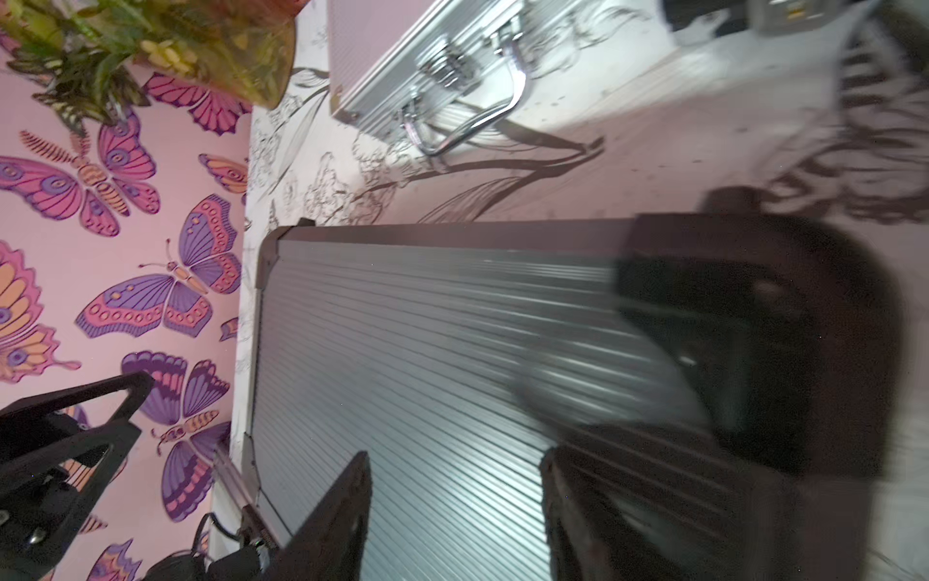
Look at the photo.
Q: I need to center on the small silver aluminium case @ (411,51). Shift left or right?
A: left
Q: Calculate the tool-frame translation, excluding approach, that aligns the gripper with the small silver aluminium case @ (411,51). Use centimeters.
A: left 3.2 centimeters, up 12.1 centimeters
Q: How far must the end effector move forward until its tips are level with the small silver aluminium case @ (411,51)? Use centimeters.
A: 19.6 centimeters
